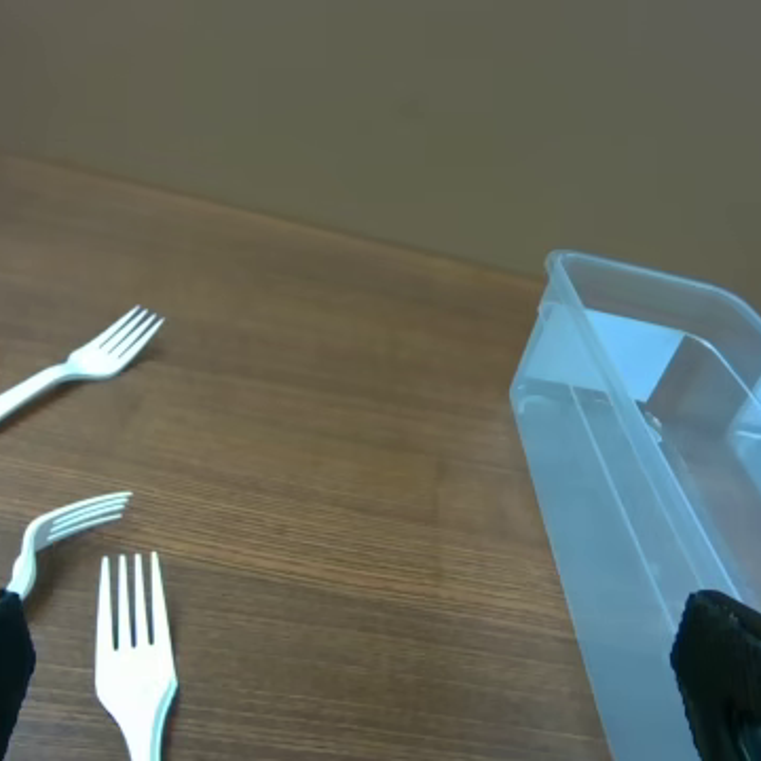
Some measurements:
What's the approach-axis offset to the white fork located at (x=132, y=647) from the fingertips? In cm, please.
11.0 centimeters ahead.
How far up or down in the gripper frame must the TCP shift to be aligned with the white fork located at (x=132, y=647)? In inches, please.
In the gripper's own frame, the vertical correction needed to align with the white fork located at (x=132, y=647) is 4.9 inches down.
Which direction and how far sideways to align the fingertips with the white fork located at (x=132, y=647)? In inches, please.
3.2 inches to the left to line up with the white fork located at (x=132, y=647).
